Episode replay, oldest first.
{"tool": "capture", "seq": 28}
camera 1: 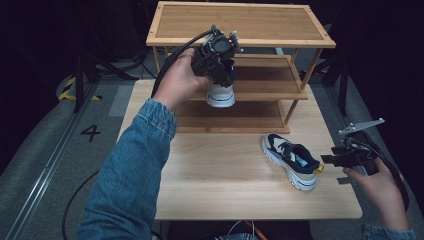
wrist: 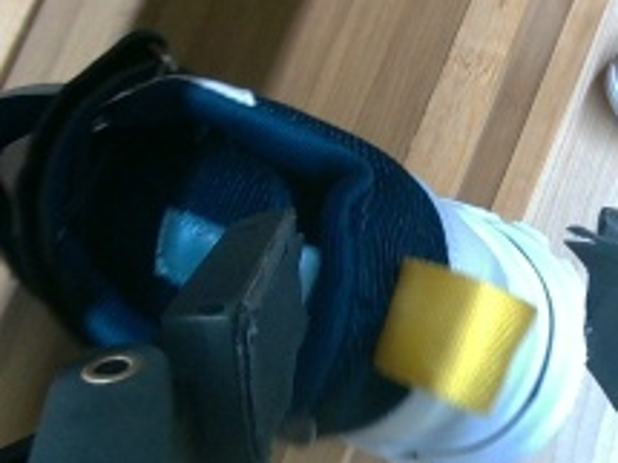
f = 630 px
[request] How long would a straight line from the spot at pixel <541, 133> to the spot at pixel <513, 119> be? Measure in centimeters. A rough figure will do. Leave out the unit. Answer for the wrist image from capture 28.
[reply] 2
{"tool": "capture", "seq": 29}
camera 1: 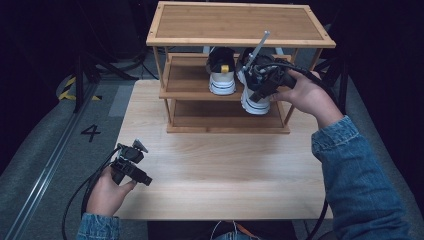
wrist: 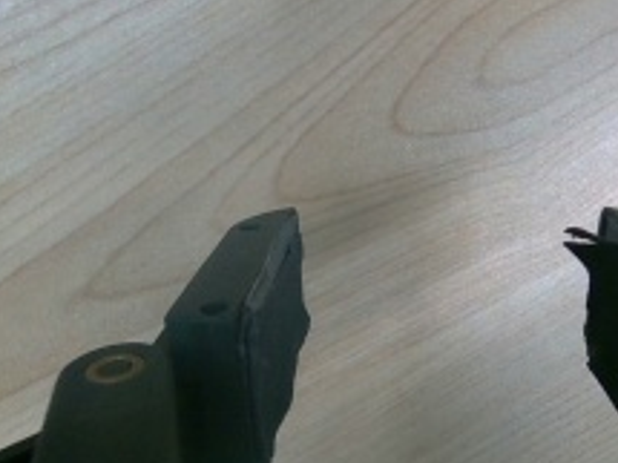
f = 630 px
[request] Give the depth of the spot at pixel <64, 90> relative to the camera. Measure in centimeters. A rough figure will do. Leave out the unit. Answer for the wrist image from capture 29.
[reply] 14
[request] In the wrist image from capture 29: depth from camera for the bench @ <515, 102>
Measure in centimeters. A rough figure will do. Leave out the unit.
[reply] 14
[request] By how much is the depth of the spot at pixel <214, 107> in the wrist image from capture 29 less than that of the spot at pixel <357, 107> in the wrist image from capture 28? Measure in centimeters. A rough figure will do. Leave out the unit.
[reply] 10
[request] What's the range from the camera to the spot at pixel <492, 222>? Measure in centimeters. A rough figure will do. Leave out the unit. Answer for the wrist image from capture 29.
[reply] 14
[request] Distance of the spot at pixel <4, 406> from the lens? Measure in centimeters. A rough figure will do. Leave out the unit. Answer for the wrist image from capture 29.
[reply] 15
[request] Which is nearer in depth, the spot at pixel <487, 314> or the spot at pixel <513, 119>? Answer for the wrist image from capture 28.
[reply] spot at pixel <487, 314>
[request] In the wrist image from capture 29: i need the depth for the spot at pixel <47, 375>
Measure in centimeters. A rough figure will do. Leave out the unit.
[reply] 14
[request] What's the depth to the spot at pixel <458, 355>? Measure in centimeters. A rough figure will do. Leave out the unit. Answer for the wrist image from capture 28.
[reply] 11
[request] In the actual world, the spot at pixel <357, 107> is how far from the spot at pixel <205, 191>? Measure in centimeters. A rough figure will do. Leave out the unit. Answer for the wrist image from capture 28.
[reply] 9
